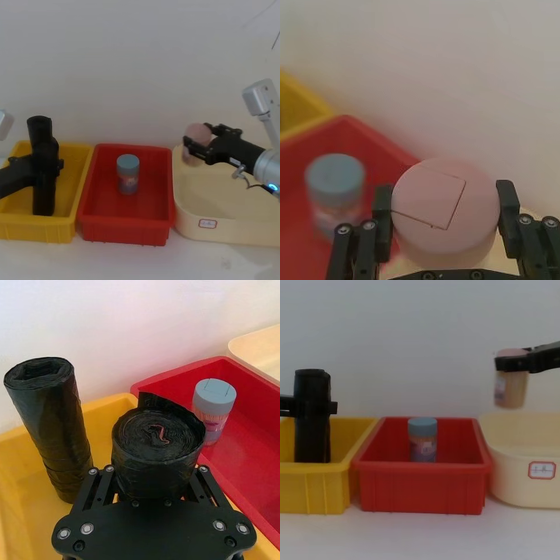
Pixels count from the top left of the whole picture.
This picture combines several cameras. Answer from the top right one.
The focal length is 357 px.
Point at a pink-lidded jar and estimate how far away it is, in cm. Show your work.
Pixel: (443, 205)
Edges: (392, 213), (498, 213)
Size in the image = 498 - 392 = 106 px
Physical size ≈ 4.8 cm
Depth = focal length · physical size / size in the image = 357 · 4.8 / 106 = 16.2 cm
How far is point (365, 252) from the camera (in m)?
0.141
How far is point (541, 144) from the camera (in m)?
0.302
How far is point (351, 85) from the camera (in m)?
0.435
